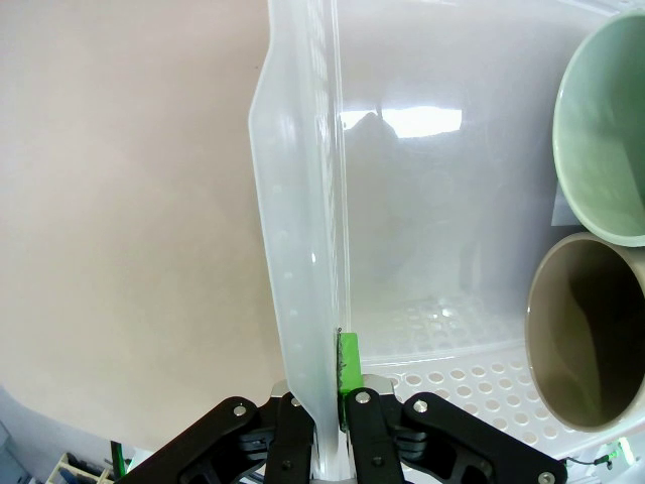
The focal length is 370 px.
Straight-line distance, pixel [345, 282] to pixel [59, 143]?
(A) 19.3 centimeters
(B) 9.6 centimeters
(A) 19.3 centimeters
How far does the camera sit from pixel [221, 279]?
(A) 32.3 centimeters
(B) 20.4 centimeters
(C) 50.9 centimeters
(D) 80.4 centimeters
(B) 20.4 centimeters
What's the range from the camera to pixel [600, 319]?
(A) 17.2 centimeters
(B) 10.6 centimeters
(A) 17.2 centimeters
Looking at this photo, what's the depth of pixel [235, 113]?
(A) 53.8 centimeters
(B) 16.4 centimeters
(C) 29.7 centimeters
(B) 16.4 centimeters
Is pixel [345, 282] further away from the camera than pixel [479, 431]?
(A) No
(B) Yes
(B) Yes
